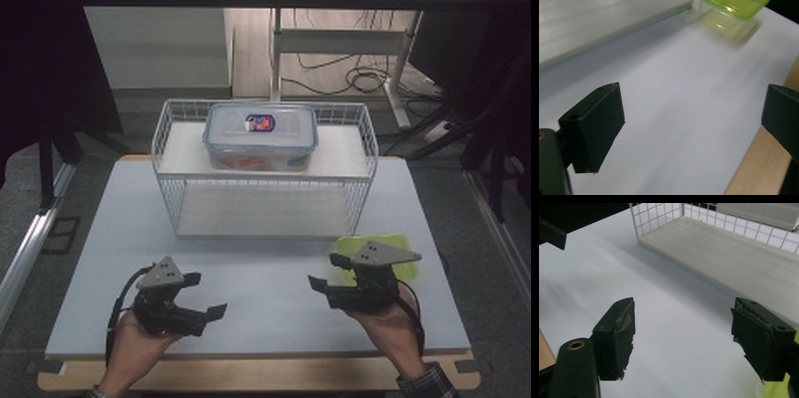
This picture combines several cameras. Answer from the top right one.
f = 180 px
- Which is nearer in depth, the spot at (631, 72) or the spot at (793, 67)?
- In this photo, of the spot at (631, 72) and the spot at (793, 67), the one closer to the camera is the spot at (631, 72).
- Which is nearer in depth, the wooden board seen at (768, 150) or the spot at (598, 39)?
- In this photo, of the wooden board seen at (768, 150) and the spot at (598, 39), the one closer to the camera is the wooden board seen at (768, 150).
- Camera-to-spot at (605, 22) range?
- The spot at (605, 22) is at a depth of 11.1 inches.
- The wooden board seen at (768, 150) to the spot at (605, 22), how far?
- A straight line from the wooden board seen at (768, 150) to the spot at (605, 22) would be 11.8 inches long.
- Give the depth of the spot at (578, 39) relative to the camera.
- The z-distance from the camera to the spot at (578, 39) is 9.9 inches.
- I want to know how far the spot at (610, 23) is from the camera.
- The camera is separated from the spot at (610, 23) by 11.1 inches.
